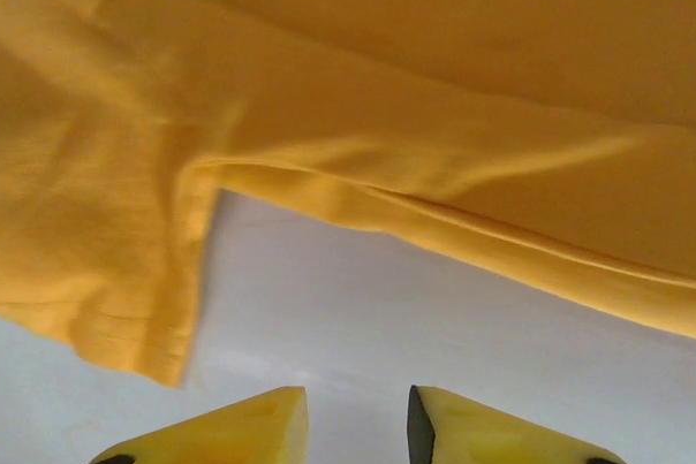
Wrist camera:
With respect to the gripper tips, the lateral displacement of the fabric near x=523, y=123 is 1.6 inches to the right.
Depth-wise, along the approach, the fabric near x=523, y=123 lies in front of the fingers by 1.9 inches.
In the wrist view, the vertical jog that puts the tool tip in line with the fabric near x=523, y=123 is 1.9 inches up.
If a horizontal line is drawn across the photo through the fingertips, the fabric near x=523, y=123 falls above it.
